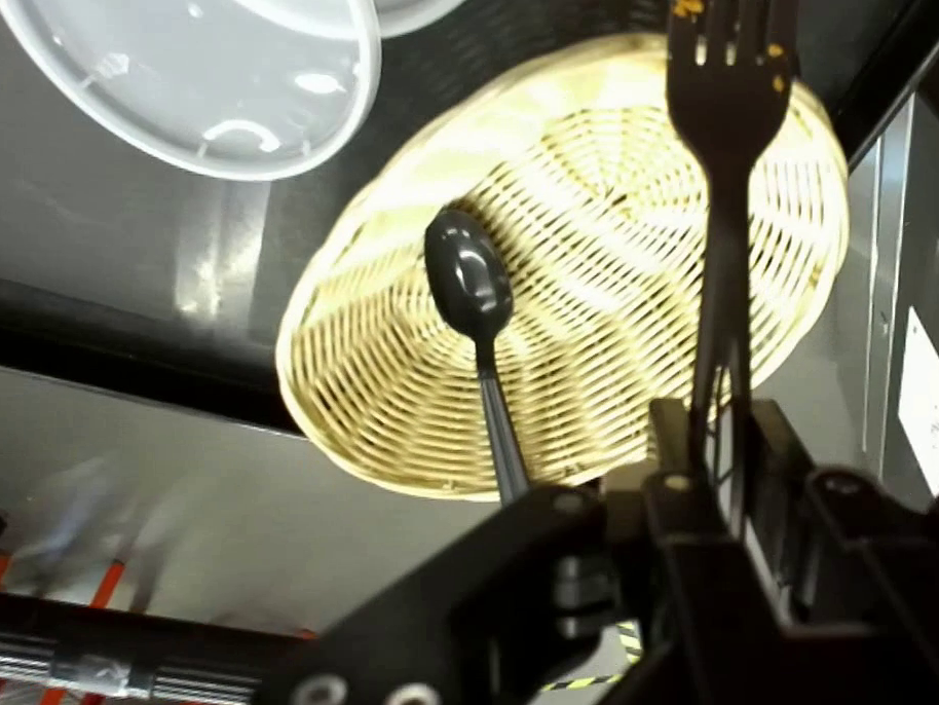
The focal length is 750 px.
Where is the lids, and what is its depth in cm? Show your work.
Position in the image: (182, 82)
Opposite edges: (60, 90), (376, 90)
Span in pixels = 376 - 60 = 316 px
Real span ~ 11.0 cm
Distance = focal length * real span / span in pixels = 750 * 11.0 / 316 = 26.1 cm
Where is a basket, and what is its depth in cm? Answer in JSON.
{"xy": [603, 359], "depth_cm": 34.3}
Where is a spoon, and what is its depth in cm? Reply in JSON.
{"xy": [470, 275], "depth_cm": 30.7}
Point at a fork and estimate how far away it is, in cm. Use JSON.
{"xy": [730, 117], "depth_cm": 15.5}
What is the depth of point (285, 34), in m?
0.251
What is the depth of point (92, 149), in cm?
28.6
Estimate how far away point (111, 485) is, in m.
1.682
